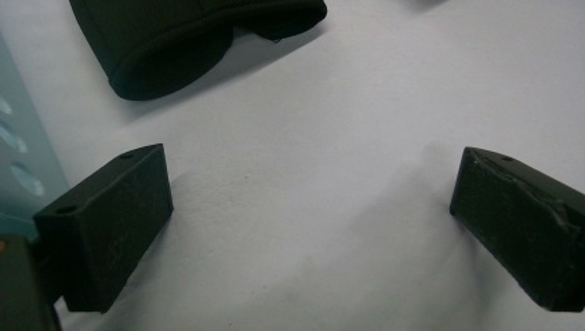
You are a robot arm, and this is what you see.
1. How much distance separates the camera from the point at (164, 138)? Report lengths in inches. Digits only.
4.2
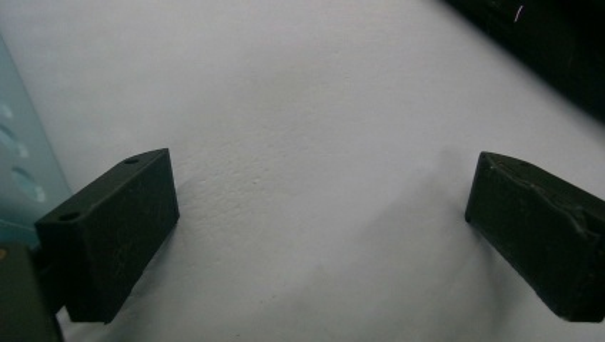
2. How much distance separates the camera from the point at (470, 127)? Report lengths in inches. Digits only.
4.5
